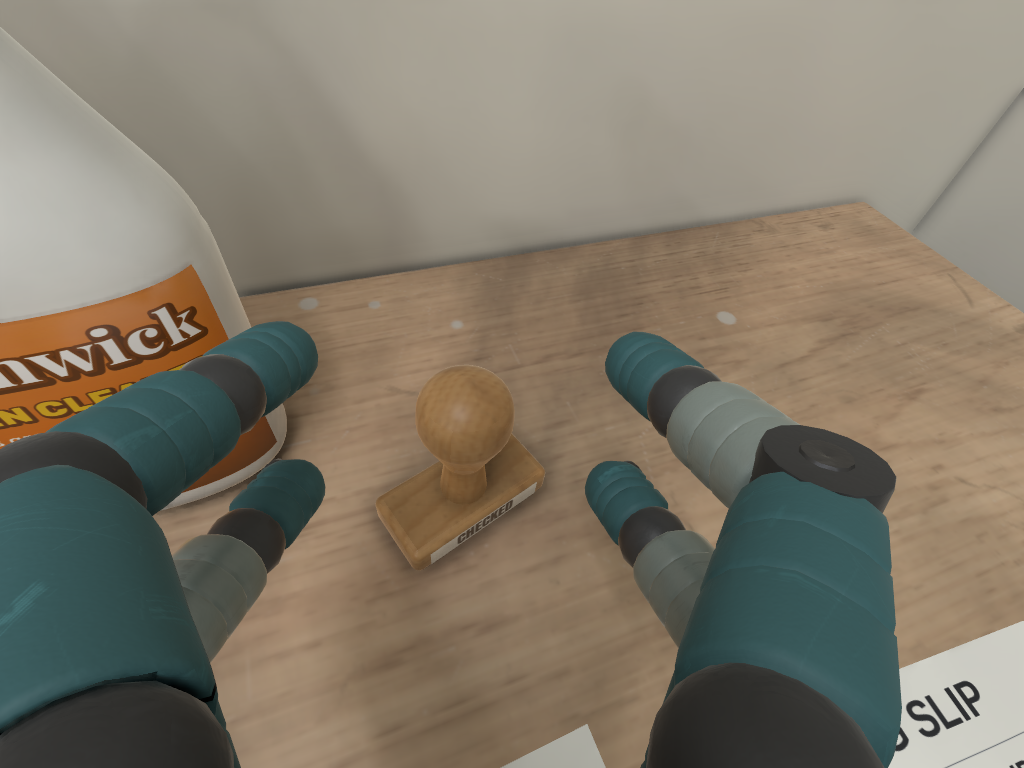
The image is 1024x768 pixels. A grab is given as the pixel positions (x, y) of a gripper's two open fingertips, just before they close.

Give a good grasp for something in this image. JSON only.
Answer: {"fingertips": [[384, 444], [540, 446]]}

